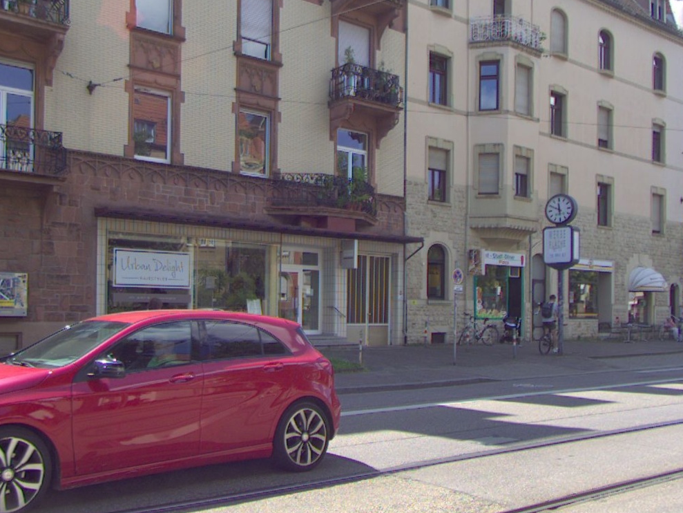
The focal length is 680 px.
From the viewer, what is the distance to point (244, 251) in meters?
25.9

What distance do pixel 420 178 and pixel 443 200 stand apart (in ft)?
4.40

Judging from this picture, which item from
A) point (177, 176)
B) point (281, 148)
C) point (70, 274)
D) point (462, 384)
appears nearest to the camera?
point (462, 384)

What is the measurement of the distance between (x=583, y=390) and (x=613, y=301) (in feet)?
75.3

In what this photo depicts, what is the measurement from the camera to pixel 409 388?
13.0 meters

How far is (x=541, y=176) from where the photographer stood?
30.9 metres

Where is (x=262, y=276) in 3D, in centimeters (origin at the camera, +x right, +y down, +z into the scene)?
(-250, 58, 2115)

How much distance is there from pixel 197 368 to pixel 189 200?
14.3 meters

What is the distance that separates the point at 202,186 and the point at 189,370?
14632 millimetres

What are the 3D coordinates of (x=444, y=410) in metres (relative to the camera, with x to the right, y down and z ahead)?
(1.43, 2.10, 9.82)

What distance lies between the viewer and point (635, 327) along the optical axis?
117 feet

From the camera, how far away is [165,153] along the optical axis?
18.9 m

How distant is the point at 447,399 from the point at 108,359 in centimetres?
715

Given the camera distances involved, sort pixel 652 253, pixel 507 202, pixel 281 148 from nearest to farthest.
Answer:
pixel 281 148
pixel 507 202
pixel 652 253

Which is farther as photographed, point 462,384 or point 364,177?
point 364,177

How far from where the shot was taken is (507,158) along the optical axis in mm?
27419

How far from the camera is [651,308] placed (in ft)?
121

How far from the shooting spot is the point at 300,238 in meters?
21.8

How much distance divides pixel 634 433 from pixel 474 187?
19535 mm

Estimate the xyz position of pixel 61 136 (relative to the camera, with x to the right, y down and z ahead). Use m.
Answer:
(-7.17, -2.97, 16.76)

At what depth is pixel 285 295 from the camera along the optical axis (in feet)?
81.2

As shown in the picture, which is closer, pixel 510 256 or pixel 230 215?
pixel 230 215

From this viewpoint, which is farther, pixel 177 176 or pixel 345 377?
pixel 177 176
